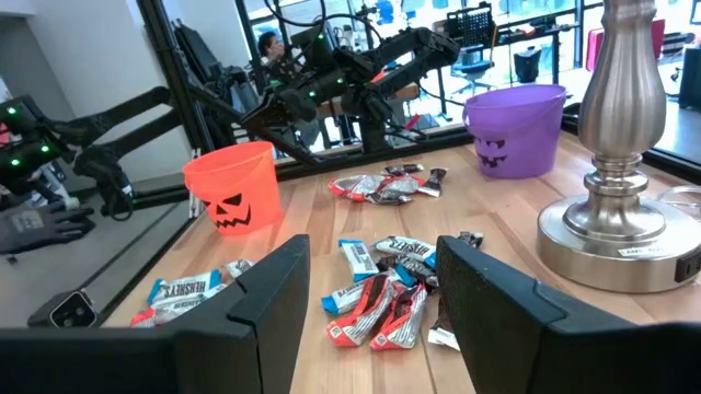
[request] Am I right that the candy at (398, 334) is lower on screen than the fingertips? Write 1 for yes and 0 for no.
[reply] 1
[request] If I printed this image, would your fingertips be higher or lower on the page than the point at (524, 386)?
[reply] higher
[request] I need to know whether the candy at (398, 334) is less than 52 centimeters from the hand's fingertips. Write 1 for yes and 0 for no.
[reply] 1
